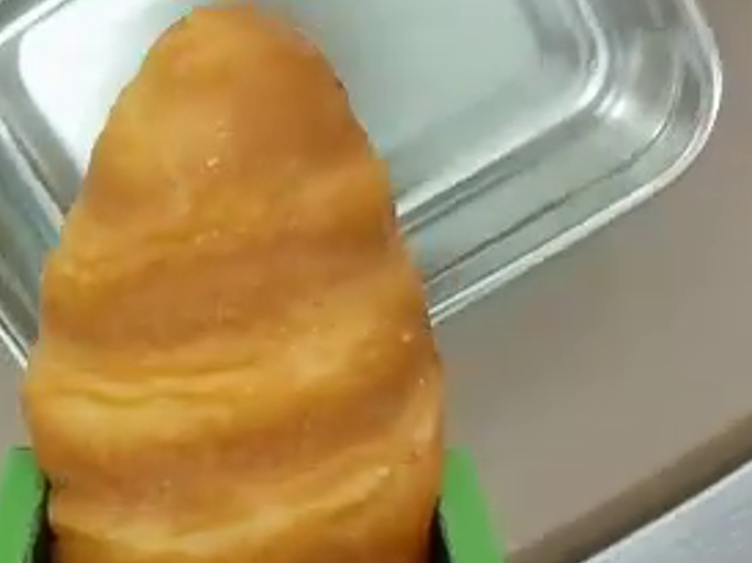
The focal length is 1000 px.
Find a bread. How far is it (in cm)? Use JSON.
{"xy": [231, 394], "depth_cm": 11.2}
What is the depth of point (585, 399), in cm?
30.8
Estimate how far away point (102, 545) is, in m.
0.12
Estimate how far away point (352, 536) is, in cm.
11.4
